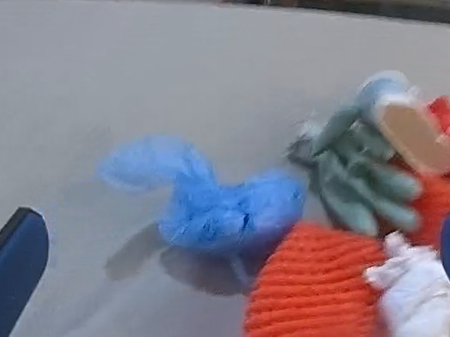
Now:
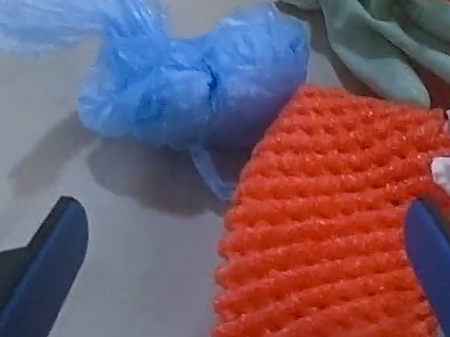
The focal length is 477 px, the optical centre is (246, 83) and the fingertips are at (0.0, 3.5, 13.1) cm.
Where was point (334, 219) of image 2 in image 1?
[310, 297]
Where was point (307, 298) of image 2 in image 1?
out of view
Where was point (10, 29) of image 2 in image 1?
[116, 175]
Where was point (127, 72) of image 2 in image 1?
[192, 208]
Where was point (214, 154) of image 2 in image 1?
[244, 260]
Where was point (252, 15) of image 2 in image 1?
[270, 174]
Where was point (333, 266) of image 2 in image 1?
[308, 321]
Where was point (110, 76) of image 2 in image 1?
[182, 210]
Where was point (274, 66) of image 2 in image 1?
[283, 209]
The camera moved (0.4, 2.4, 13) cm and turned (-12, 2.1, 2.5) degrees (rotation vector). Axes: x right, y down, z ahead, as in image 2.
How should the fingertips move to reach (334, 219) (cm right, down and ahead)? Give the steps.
Match in image 1: (310, 297)
Lens distortion: too large to triangulate
Depth by eye ≈ 14.0 cm
Right of the camera ≈ 2.7 cm
Down from the camera ≈ 4.2 cm
From the fingertips = (right, down, depth) − fingertips = (2.7, 4.2, 14.0) − (0.0, 3.5, 13.1) = (2.7, 0.7, 0.9) cm
Between the fingers? maybe
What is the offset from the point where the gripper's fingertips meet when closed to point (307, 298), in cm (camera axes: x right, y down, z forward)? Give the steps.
Match in image 1: out of view, so can't triangulate
Depth by eye ≈ 12.5 cm
Right of the camera ≈ 1.7 cm
Down from the camera ≈ 6.1 cm
From the fingertips = (right, down, depth) − fingertips = (1.7, 6.1, 12.5) − (0.0, 3.5, 13.1) = (1.7, 2.6, -0.6) cm
Between the fingers? no
